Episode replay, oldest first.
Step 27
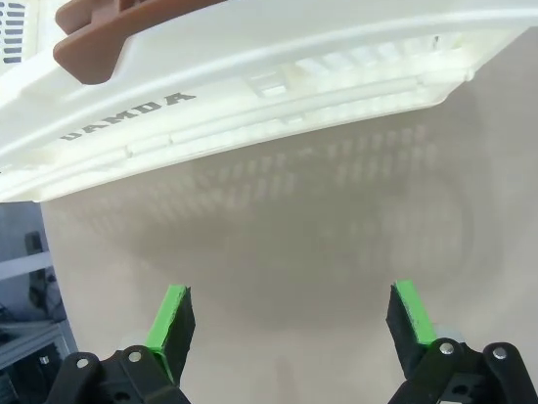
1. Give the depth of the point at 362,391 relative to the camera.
10.1 inches
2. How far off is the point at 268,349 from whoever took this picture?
10.6 inches
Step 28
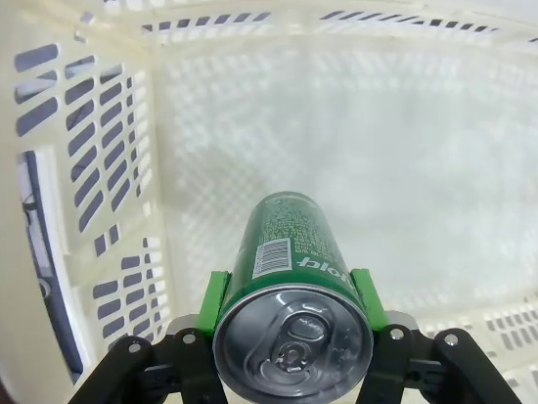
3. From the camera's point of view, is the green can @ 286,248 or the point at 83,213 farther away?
The point at 83,213
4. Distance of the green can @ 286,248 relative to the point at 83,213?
3.8 inches
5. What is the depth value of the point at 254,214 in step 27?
10.5 inches
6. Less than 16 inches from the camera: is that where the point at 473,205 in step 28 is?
Yes
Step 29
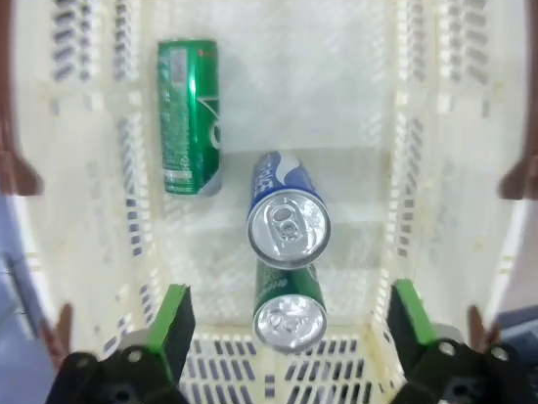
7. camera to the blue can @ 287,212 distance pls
8.1 inches
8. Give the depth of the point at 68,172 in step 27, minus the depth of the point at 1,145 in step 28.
3.9 inches
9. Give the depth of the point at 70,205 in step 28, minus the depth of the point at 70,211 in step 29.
-1.8 inches
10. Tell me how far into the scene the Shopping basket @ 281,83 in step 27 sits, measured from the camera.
5.8 inches
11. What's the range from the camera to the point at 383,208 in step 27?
9.8 inches
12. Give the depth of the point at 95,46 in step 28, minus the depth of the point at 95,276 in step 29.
-2.2 inches
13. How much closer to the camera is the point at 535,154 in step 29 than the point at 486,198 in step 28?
5.4 inches
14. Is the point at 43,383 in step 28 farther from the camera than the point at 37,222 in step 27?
No
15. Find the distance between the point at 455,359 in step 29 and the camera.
3.4 inches
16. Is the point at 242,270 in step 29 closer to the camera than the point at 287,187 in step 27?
No
